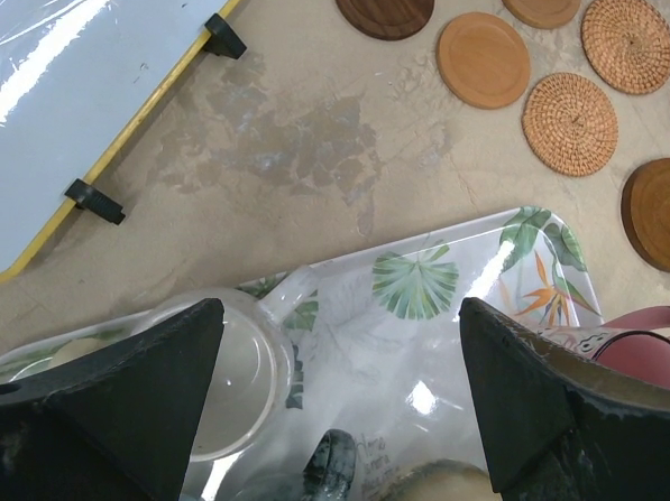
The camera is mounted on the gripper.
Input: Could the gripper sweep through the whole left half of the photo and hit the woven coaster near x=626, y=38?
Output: No
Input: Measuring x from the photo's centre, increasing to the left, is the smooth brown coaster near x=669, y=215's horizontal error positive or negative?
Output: Negative
